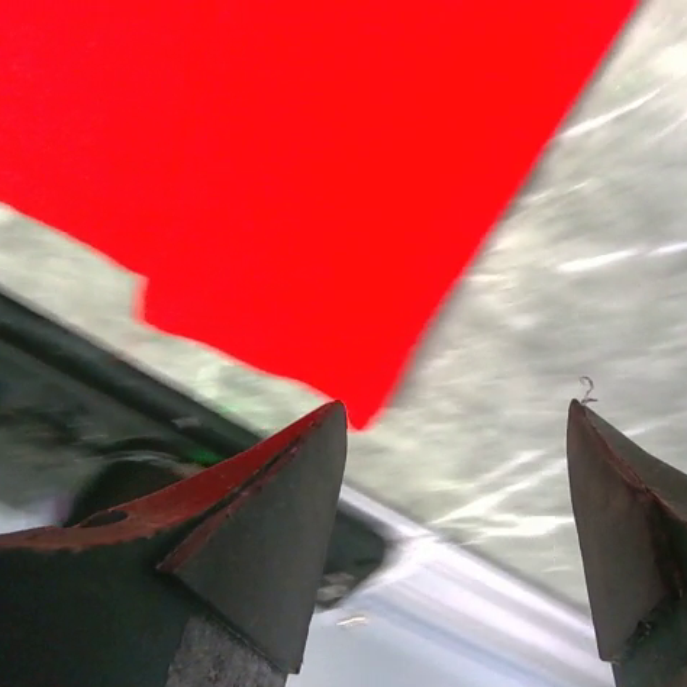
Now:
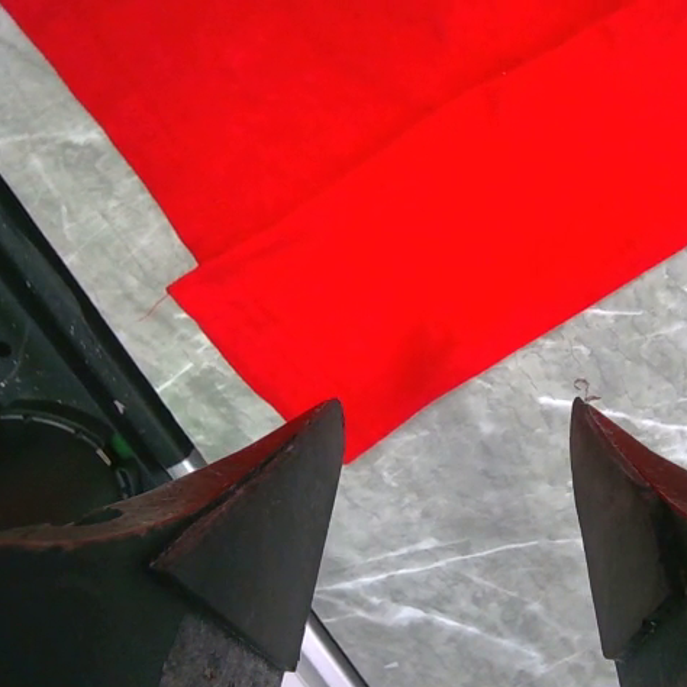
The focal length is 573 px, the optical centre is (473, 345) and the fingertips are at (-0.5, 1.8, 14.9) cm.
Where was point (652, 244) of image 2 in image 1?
out of view
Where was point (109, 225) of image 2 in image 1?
[72, 280]
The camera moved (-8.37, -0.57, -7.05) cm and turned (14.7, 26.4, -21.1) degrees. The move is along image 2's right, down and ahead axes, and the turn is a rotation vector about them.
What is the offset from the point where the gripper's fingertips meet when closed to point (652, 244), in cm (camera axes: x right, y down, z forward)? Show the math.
Same point in image 1: out of view, so can't triangulate
Depth by eye: about 23.4 cm
Right of the camera = (x - centre x) * depth / focal length = (652 - 473) * 23.4 / 573 = 7.3 cm
Down from the camera = (y - centre y) * depth / focal length = (244 - 345) * 23.4 / 573 = -4.1 cm
From the fingertips = (right, down, depth) - fingertips = (7.3, -4.1, 23.4) - (-0.5, 1.8, 14.9) = (7.8, -5.9, 8.5) cm
Between the fingers? no
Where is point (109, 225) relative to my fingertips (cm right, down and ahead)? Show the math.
Same point in image 1: (72, 280)
Lens distortion: small
Without the rotation = (72, 280) rotated by (-14.7, -26.4, 21.1) degrees = (-454, 141)
Disparity in x = -454 - 109 = -563 px
Pixels from centre = -454 - 473 = -927 px
Depth = (focal length * move right - pixels from centre * move ahead) / disparity = (573 * (-8.37) - (-927) * (-7.05)) / (-563) = (-4796.01 - 6535.35) / (-563) = -11331.36 / (-563) = 20.1 cm
Right of the camera: about -13.0 cm
Down from the camera: about -4.3 cm
From the fingertips = (right, down, depth) - fingertips = (-13.0, -4.3, 20.1) - (-0.5, 1.8, 14.9) = (-12.5, -6.1, 5.2) cm
Between the fingers? no
